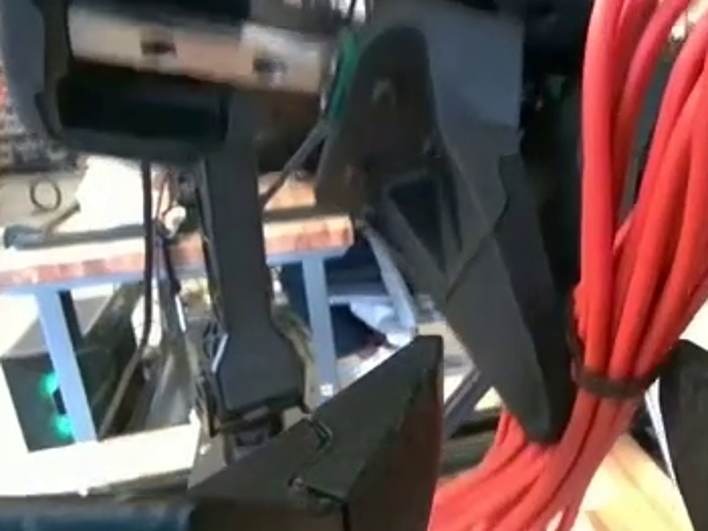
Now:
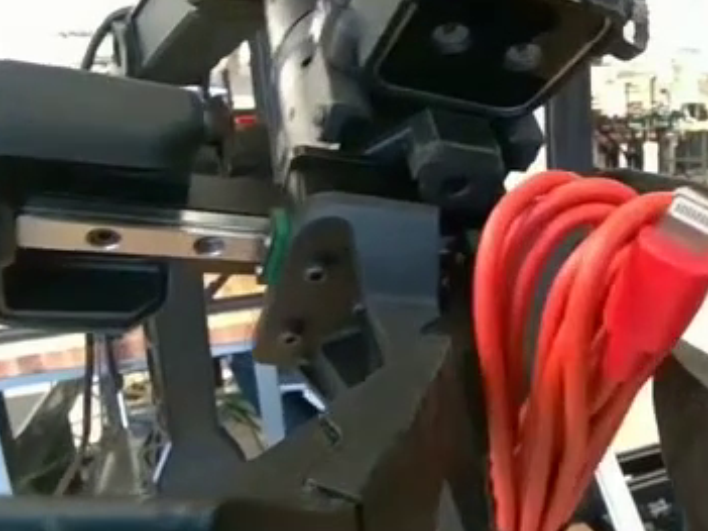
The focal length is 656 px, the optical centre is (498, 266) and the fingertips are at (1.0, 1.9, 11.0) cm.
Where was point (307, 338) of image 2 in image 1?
[374, 177]
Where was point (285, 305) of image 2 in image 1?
[350, 139]
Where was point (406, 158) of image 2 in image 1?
out of view
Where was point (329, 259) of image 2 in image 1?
[400, 83]
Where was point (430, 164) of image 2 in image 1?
out of view
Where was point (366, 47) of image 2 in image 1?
out of view
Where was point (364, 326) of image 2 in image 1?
[433, 164]
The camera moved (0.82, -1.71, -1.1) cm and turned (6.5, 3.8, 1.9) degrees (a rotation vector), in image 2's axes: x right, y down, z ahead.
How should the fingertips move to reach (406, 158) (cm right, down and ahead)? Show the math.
In image 1: out of view, so can't triangulate
Depth by eye ≈ 16.2 cm
Right of the camera = (x - centre x) · depth / focal length = (406 - 498) · 16.2 / 656 = -2.3 cm
Down from the camera = (y - centre y) · depth / focal length = (158 - 266) · 16.2 / 656 = -2.7 cm
Offset = (right, down, depth) - fingertips = (-2.3, -2.7, 16.2) - (1.0, 1.9, 11.0) = (-3.3, -4.6, 5.2) cm
Is that point where the fingertips would close? no
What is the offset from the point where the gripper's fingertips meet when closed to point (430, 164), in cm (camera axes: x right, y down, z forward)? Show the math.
In image 1: out of view, so can't triangulate
Depth by eye ≈ 15.6 cm
Right of the camera = (x - centre x) · depth / focal length = (430 - 498) · 15.6 / 656 = -1.6 cm
Down from the camera = (y - centre y) · depth / focal length = (164 - 266) · 15.6 / 656 = -2.4 cm
Offset = (right, down, depth) - fingertips = (-1.6, -2.4, 15.6) - (1.0, 1.9, 11.0) = (-2.6, -4.3, 4.6) cm
Is that point where the fingertips would close? no
